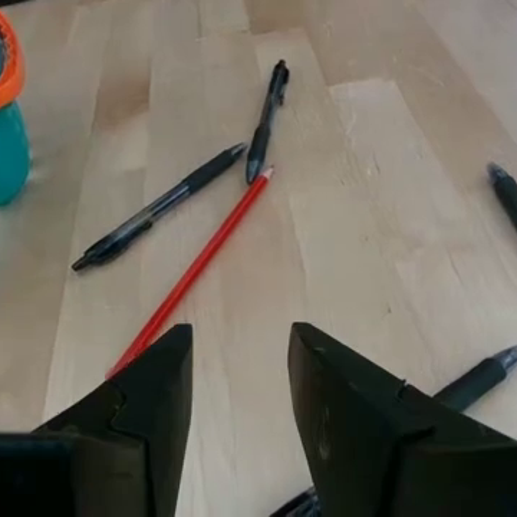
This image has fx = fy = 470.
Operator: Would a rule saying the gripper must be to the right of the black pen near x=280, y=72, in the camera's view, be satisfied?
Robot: No.
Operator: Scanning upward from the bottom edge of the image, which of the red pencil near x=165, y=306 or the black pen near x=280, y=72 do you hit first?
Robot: The red pencil.
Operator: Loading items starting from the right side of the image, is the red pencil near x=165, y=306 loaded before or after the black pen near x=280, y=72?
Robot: After.
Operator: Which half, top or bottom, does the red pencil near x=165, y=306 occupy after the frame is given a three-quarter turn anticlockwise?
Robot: Top.
